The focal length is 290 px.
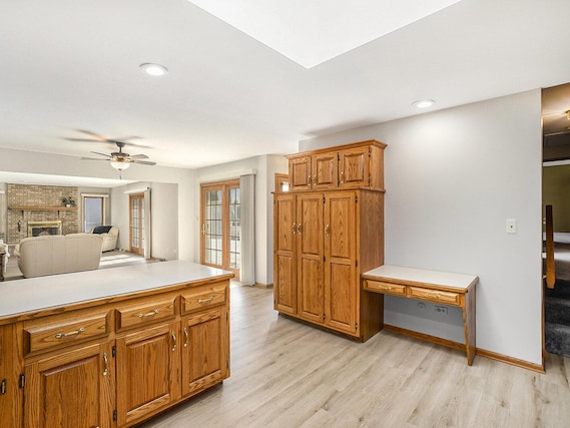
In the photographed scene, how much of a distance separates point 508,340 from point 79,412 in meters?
3.33

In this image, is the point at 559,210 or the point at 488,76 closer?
the point at 488,76

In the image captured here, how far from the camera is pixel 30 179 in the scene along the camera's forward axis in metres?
8.53

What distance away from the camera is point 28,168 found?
4732 mm

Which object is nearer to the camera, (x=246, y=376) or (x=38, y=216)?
(x=246, y=376)

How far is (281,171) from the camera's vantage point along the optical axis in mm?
5555

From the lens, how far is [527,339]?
258 cm

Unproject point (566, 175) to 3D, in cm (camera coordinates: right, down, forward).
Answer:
(817, -110, 853)

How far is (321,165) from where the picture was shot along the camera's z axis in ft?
11.5

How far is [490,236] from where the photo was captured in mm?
2778

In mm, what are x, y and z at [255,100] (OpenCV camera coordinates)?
(-282, -1089, 2775)

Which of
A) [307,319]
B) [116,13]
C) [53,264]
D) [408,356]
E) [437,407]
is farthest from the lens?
[53,264]

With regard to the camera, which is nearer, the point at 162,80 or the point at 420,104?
the point at 162,80

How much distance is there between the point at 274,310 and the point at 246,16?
11.0 feet

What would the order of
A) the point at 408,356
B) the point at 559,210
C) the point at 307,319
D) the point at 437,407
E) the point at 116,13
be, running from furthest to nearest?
the point at 559,210, the point at 307,319, the point at 408,356, the point at 437,407, the point at 116,13

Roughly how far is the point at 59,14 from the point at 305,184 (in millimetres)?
2671

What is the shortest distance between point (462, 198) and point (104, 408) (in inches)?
131

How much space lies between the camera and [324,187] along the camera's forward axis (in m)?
3.46

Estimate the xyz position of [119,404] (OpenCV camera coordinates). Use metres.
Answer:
(-0.96, 1.10, 1.65)

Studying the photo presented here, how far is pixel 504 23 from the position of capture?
1.65m

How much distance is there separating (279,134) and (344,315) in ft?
8.04

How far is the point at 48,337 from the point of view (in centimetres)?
142

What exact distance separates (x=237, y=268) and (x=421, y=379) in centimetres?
410
